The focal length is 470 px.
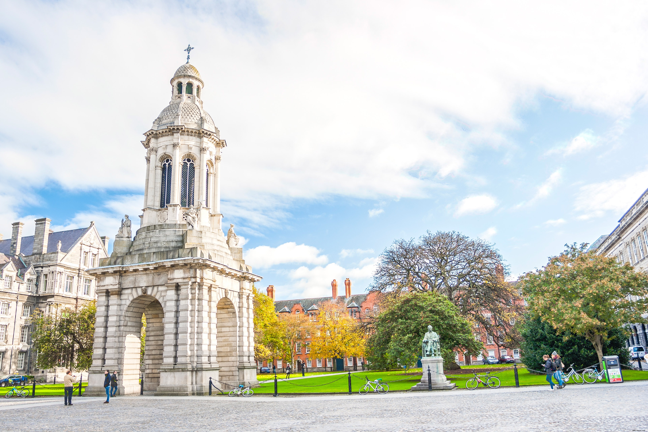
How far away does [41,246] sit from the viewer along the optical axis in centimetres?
5912

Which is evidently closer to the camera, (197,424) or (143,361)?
(197,424)

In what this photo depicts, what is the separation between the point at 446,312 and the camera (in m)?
34.6

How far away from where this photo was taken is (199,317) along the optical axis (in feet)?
86.8

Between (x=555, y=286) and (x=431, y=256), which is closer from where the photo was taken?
(x=555, y=286)

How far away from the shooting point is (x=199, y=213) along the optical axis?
29.8m

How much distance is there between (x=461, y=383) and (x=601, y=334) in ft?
28.4

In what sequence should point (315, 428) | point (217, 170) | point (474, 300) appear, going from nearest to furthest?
point (315, 428) → point (217, 170) → point (474, 300)

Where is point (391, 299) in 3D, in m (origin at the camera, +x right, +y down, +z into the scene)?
(5.89, 7.30, 41.34)

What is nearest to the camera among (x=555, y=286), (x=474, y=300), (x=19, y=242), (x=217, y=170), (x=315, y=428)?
(x=315, y=428)

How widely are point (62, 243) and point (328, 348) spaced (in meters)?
38.8

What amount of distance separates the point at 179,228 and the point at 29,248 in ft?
139

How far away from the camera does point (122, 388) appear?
26.7 m

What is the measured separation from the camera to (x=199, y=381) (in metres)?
25.4

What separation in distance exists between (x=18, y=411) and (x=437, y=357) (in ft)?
63.0

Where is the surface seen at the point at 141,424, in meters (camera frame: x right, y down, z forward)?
(-5.17, 5.89, 13.34)

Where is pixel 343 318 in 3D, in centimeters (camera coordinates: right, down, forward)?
(292, 1519, 6969)

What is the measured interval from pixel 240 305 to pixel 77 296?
124 feet

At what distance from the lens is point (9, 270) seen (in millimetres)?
53750

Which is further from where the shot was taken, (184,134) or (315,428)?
(184,134)

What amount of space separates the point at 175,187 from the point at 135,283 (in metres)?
6.61

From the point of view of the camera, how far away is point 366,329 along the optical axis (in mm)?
44562

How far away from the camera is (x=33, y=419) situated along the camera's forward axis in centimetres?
1547
